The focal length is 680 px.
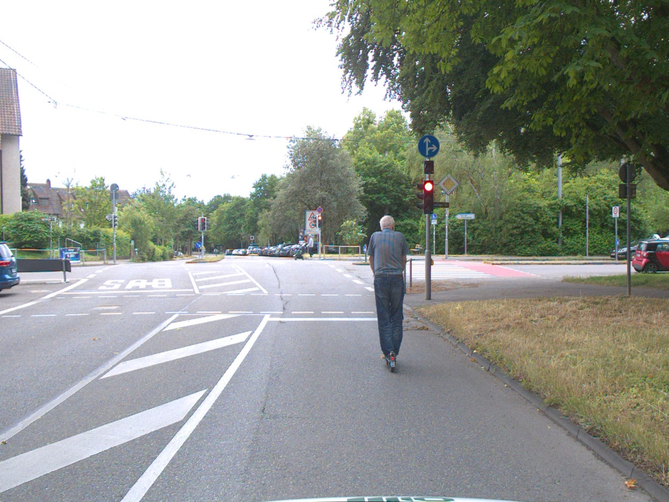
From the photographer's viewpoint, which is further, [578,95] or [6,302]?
[6,302]

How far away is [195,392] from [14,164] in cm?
4965

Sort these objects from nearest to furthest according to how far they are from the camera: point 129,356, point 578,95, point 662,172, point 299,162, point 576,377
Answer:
1. point 576,377
2. point 129,356
3. point 578,95
4. point 662,172
5. point 299,162

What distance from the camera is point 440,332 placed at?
12.1 m

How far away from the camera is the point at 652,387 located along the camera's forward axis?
5.81 metres

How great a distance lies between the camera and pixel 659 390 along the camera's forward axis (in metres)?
5.71

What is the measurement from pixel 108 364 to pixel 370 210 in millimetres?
59598

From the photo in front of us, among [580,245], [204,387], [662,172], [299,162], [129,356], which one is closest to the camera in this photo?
[204,387]

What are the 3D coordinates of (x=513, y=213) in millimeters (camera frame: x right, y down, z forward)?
(12866, -2544, 48105)

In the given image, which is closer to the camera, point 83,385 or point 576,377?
point 576,377

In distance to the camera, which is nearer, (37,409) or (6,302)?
(37,409)

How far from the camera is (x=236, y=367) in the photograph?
8.64 meters

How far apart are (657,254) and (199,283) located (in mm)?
20758

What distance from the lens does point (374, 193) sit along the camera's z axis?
67.8m

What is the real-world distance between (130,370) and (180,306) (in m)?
8.42

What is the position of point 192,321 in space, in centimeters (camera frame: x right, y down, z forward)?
(-283, 134, 1361)

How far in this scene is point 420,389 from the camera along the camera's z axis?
24.5ft

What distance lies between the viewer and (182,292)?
20914mm

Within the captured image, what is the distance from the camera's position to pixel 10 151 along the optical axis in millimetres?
50882

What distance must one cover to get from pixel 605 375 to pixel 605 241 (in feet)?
150

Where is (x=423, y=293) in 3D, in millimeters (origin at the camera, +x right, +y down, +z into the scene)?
(2727, 1228, 20504)

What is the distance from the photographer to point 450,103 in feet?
68.4

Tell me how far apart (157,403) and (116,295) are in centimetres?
1419
